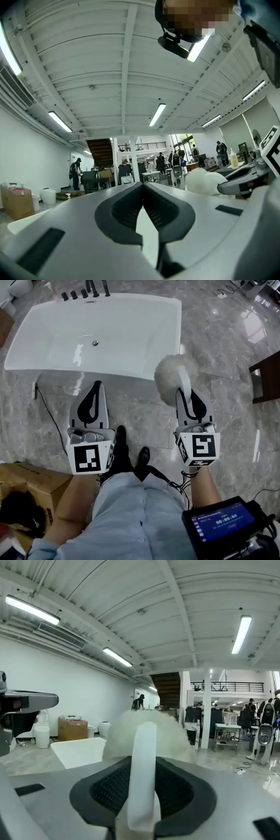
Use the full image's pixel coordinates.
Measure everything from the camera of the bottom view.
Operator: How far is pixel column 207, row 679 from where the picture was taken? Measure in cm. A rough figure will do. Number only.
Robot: 290
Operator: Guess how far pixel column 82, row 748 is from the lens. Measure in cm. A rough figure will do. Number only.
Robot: 103
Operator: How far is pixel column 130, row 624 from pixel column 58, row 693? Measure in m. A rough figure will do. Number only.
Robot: 2.64
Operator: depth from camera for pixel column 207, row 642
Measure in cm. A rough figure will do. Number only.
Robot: 212
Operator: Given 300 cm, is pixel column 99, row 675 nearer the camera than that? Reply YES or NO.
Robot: NO
